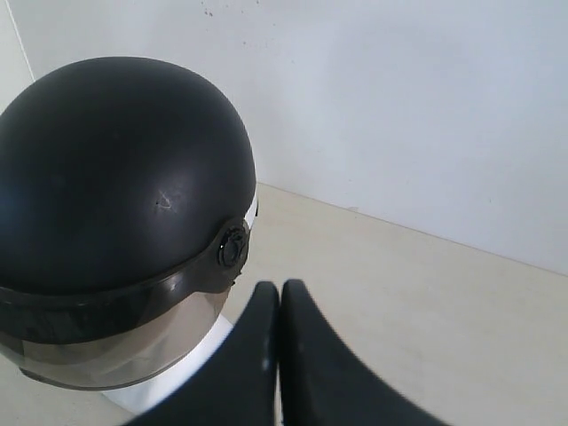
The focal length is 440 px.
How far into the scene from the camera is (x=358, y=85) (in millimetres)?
682

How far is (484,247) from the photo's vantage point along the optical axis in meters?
0.742

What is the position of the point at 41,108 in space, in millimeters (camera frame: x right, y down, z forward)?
(-157, -57, 286)

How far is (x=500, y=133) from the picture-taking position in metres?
0.621

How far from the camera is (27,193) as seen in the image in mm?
263

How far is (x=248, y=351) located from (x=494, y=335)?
63.2cm

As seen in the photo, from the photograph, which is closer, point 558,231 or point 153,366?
point 153,366

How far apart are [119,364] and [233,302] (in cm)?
37.3

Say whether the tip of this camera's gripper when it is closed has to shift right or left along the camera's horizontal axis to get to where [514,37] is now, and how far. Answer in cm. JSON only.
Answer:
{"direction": "right", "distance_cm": 28.6}

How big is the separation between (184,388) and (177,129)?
255mm

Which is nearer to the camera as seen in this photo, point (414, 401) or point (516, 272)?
point (414, 401)

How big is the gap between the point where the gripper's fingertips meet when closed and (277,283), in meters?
0.583

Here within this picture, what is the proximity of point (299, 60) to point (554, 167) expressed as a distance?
1.322 feet

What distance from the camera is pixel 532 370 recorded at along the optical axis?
56.9 centimetres

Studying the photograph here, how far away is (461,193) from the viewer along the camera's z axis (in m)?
0.703

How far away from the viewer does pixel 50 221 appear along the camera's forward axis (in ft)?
0.859

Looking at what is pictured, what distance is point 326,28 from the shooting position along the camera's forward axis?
65.5 centimetres

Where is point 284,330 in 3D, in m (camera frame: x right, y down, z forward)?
(0.000, 0.029, 0.094)

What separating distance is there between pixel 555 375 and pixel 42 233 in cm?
61.1

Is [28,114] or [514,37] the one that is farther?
[514,37]

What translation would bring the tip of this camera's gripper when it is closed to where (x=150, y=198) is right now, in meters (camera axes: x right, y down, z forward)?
(-0.085, -0.030, 0.162)

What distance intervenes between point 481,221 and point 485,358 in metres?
0.224

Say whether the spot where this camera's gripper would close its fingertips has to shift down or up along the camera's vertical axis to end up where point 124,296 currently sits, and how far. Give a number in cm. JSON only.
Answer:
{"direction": "down", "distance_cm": 3.0}

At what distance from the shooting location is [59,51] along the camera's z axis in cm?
97.8

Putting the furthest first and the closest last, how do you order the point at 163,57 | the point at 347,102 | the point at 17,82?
the point at 17,82 → the point at 163,57 → the point at 347,102

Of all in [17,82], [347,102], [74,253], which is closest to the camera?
[74,253]

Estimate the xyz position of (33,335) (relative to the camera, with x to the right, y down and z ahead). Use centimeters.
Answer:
(-14.9, 8.3, 26.4)
